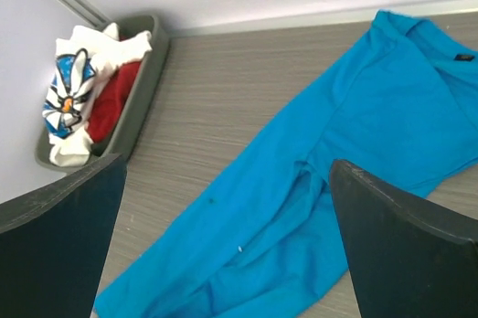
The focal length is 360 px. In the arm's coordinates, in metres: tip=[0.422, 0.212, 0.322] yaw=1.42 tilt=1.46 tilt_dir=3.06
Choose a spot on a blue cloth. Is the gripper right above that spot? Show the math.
Blue cloth: pixel (251, 254)
Where the gripper would land: (378, 275)
Offset right in the picture ≈ -0.146 m
Offset up in the picture ≈ 0.036 m
Picture right, in the arm's axes = (cos(yaw), sin(yaw)) = (cos(1.42), sin(1.42)) = (0.150, 0.989)
Picture up, in the arm's axes = (-sin(yaw), cos(yaw)) = (-0.989, 0.150)
Move = offset right · picture right + offset up · picture up = -0.146 · (0.150, 0.989) + 0.036 · (-0.989, 0.150) = (-0.058, -0.139) m
Goal = tip + move = (0.422, 0.212) + (-0.058, -0.139) = (0.364, 0.073) m
Distance to move = √((-0.058)² + (-0.139)²) = 0.151 m
Lined up (within 0.02 m)? 0.151 ≥ 0.02, so no
